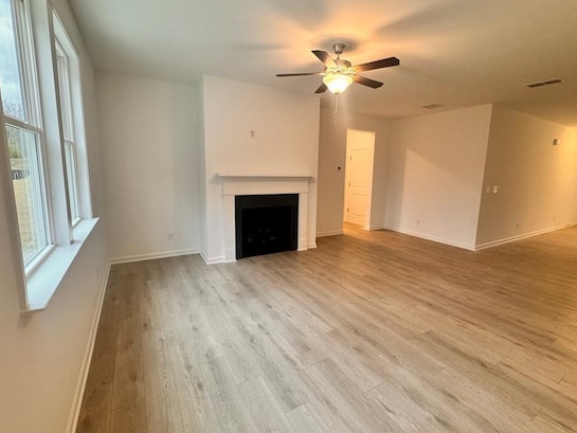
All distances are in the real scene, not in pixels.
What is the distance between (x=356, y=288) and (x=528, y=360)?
5.26 feet

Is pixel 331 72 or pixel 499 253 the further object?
pixel 499 253

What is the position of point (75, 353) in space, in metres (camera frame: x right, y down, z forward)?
(-1.29, 0.83, 1.79)

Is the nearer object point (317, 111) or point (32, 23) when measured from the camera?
point (32, 23)

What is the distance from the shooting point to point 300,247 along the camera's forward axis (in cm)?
477

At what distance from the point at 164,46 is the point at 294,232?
303 cm

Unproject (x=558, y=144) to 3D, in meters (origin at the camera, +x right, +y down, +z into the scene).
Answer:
(6.00, -1.60, 6.01)

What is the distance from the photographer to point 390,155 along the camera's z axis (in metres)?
6.35

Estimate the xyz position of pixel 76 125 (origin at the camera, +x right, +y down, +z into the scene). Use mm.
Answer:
(-1963, -852, 2692)

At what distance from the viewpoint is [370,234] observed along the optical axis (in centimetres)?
599

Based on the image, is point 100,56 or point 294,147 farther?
point 294,147

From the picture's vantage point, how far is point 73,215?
2544mm

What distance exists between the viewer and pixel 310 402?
171cm

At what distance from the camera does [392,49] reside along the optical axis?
2.65 m

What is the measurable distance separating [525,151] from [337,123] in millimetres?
3669

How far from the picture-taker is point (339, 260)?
14.0 ft

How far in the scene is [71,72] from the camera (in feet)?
8.42

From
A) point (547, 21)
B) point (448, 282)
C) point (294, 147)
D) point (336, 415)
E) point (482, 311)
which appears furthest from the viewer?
point (294, 147)

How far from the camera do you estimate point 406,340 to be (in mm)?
2308

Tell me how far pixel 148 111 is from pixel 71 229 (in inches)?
98.3

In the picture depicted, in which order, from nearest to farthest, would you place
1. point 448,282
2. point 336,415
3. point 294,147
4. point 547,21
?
1. point 336,415
2. point 547,21
3. point 448,282
4. point 294,147

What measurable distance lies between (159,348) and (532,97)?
18.6 ft

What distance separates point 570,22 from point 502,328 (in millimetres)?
2542
